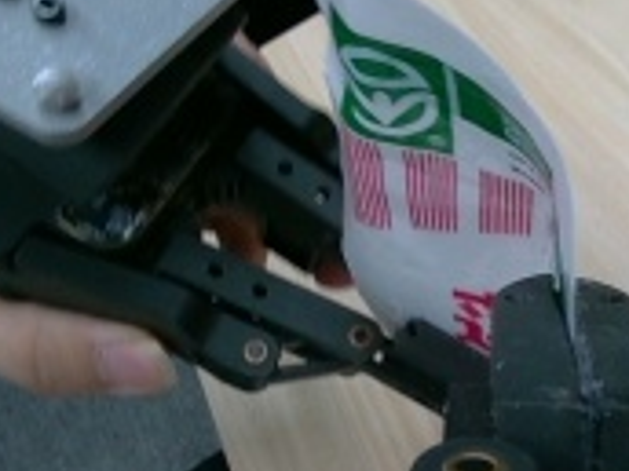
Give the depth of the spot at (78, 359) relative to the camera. 0.18 metres
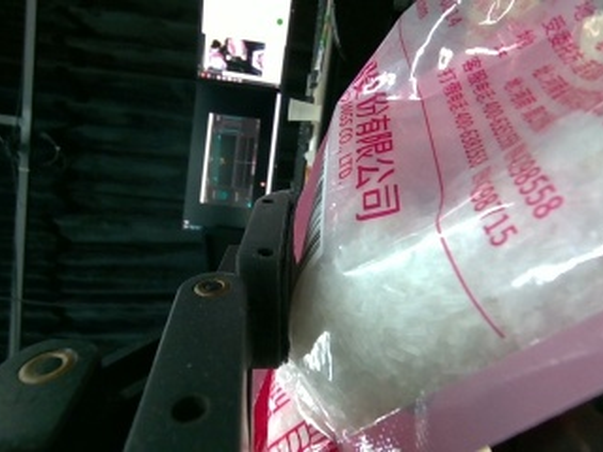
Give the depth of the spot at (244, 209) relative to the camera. 1.65 metres
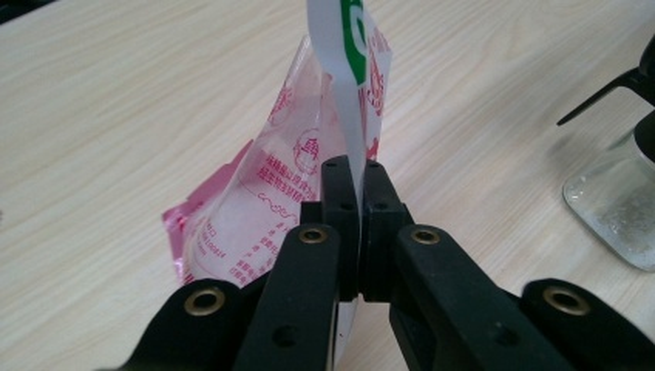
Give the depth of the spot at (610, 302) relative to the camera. 0.19 metres
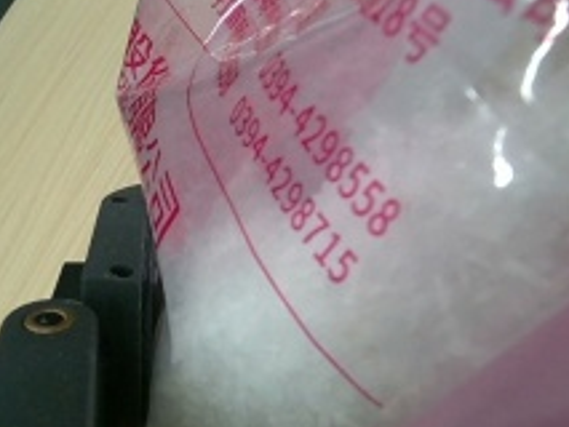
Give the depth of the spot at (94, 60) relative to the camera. 0.33 metres
